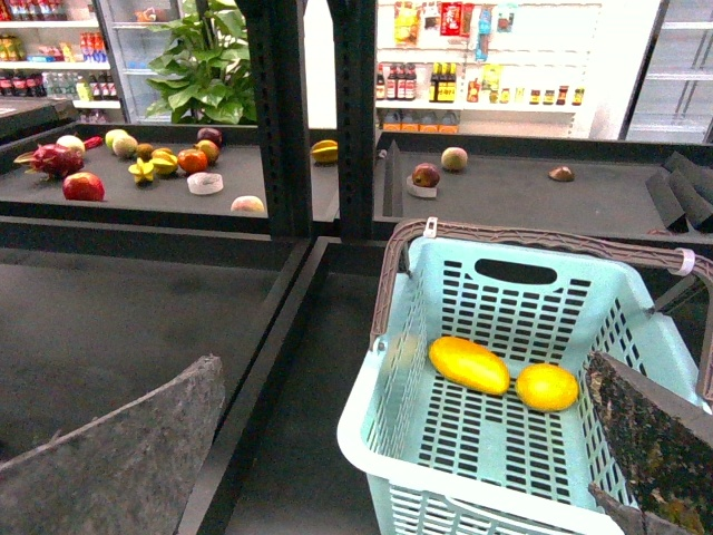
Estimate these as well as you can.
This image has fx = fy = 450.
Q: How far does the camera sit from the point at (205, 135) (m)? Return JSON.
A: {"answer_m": 1.65}
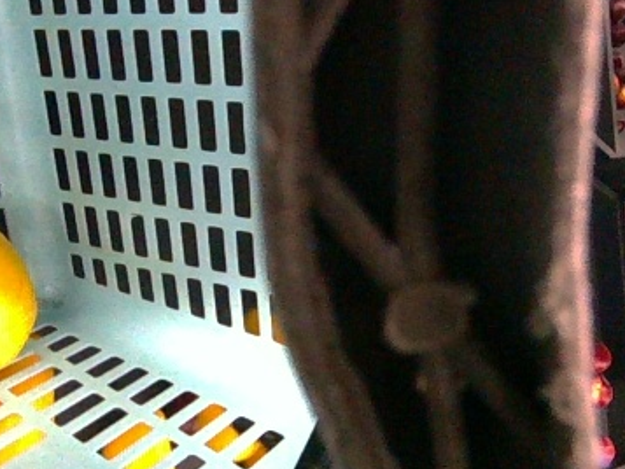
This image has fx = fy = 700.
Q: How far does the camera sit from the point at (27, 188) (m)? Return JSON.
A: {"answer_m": 0.35}
